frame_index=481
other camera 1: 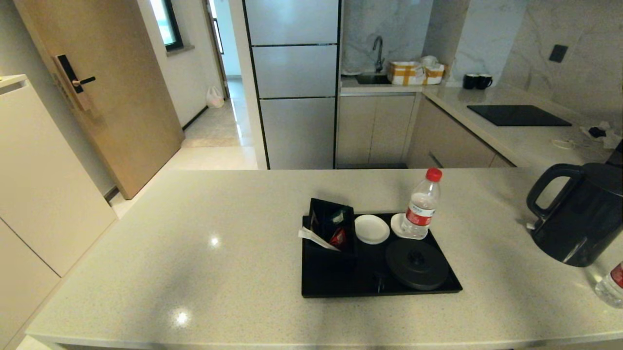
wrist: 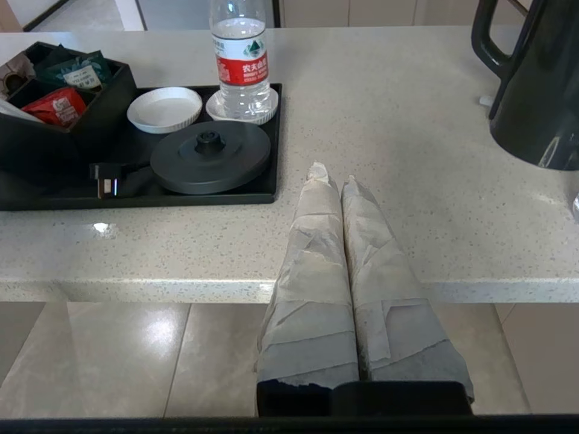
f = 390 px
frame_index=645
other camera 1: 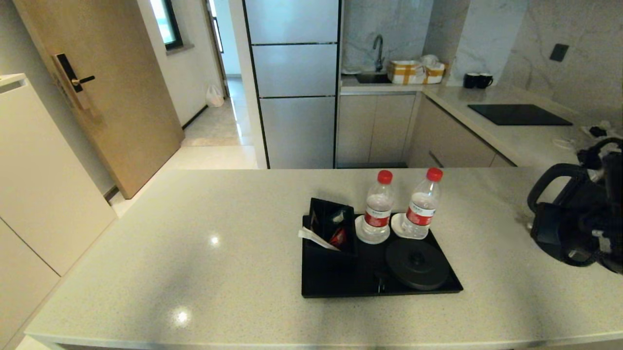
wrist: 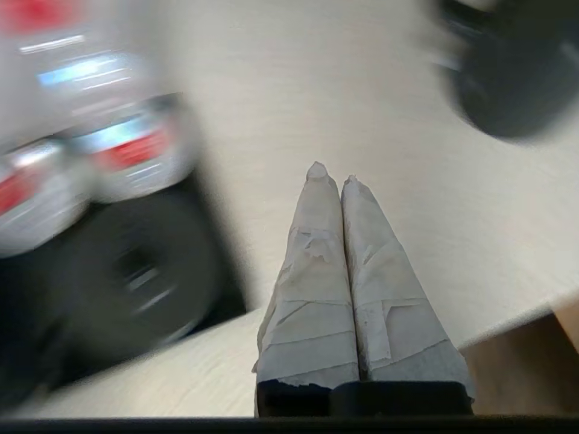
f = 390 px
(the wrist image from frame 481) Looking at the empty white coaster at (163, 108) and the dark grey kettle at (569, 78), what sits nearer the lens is the dark grey kettle.
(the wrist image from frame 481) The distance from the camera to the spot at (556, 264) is 339mm.
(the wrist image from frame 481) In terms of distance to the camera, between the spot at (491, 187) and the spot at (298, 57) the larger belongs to the spot at (298, 57).
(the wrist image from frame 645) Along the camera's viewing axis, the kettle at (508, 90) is 337mm out.
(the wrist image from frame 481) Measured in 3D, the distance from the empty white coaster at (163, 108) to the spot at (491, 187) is 414mm.
